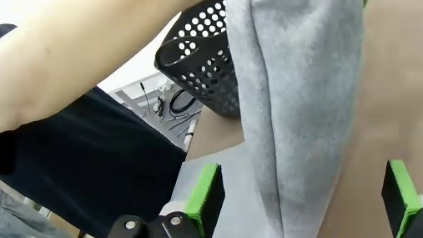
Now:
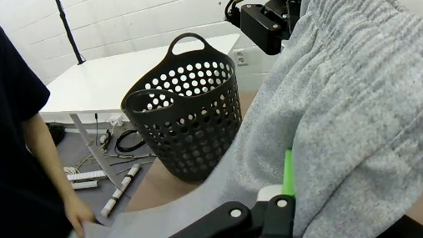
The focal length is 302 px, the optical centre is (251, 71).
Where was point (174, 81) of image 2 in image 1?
[200, 27]
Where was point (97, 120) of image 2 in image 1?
[145, 91]
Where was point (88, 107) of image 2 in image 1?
[130, 80]
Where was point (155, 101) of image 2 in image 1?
[187, 51]
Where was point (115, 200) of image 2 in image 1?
hidden
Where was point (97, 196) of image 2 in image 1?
hidden
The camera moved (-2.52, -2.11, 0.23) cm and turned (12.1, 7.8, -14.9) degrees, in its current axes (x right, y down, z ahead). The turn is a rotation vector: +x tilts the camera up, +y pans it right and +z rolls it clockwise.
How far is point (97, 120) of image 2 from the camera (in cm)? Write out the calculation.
Match in image 1: (145, 91)
Lens distortion: too large to triangulate
Depth ≈ 259.4 cm
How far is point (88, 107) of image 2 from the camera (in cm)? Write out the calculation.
Match in image 1: (130, 80)
Lens distortion: too large to triangulate
Depth ≈ 111.3 cm
